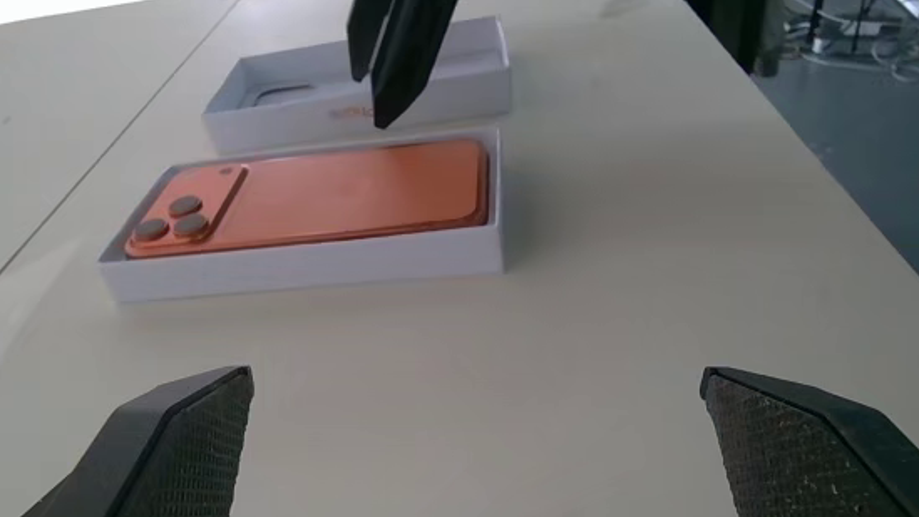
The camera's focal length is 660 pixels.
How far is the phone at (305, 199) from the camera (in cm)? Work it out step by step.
Real size ≈ 15.9 cm
Edge pixels: (144, 215), (487, 181)
Size in the image = sqrt((487 - 144)^2 + (215 - 181)^2) = 345 px
Distance from the camera = focal length * real size / size in the image = 660 * 15.9 / 345 = 30.4 cm
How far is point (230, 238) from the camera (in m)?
0.28
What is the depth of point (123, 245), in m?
0.30
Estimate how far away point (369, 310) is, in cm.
26.5
